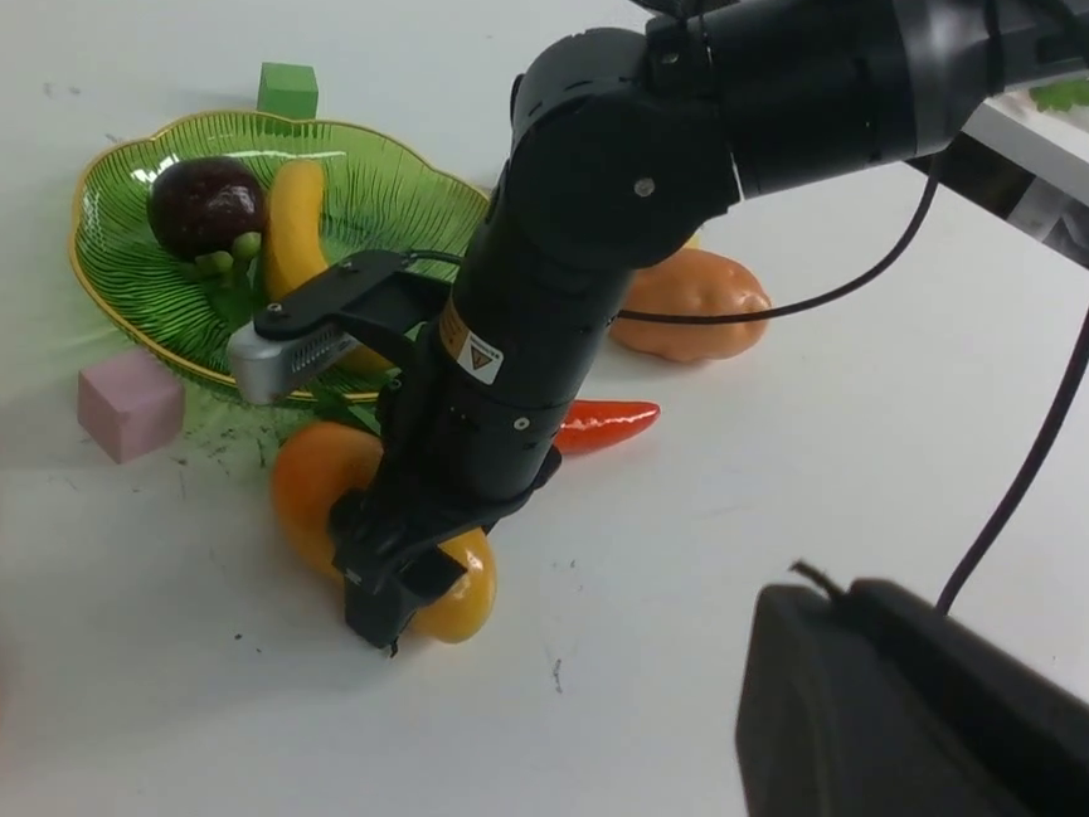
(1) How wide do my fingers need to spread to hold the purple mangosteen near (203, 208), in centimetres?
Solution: 6.1 cm
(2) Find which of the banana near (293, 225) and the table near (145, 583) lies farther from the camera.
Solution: the banana
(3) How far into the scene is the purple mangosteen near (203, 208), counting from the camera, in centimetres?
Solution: 58.3 cm
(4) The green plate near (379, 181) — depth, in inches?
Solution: 26.7 in
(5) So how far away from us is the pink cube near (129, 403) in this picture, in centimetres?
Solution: 50.2 cm
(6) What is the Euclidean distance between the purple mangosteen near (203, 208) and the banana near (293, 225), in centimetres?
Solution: 5.0 cm
